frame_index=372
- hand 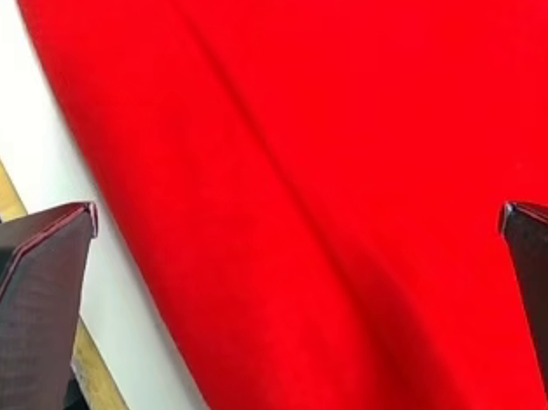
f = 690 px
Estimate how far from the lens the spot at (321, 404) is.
0.134m
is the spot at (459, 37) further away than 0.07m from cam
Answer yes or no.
yes
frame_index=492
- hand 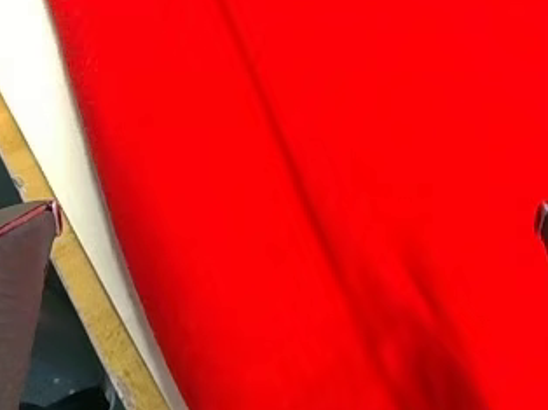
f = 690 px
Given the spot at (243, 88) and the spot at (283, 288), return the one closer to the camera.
the spot at (283, 288)
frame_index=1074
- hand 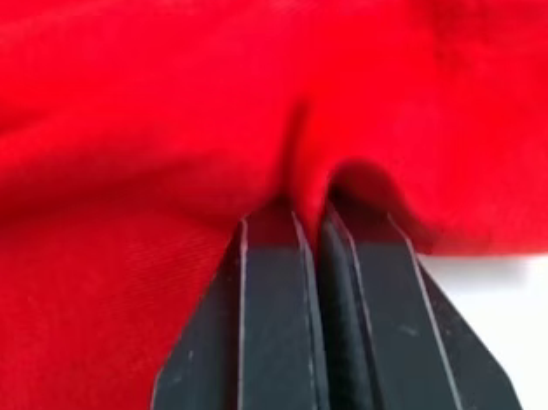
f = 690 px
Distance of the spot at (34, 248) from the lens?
0.092m
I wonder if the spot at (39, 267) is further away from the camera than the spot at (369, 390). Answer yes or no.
yes
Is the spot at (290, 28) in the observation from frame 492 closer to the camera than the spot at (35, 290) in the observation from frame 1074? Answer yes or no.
no
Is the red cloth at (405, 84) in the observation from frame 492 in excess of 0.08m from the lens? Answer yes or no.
yes
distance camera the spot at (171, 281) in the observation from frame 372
0.151m
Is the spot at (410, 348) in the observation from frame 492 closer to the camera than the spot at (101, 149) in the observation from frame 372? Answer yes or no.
yes
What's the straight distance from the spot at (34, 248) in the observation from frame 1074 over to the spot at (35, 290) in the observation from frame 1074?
0.006m
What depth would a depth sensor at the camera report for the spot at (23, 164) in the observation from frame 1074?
0.087m
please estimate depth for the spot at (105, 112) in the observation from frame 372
0.173m
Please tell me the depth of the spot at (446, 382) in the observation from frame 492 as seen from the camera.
0.128m
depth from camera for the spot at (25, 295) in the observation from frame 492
0.093m
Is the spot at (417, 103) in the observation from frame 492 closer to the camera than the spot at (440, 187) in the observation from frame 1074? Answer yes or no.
no
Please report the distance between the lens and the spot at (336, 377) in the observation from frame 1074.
0.069m
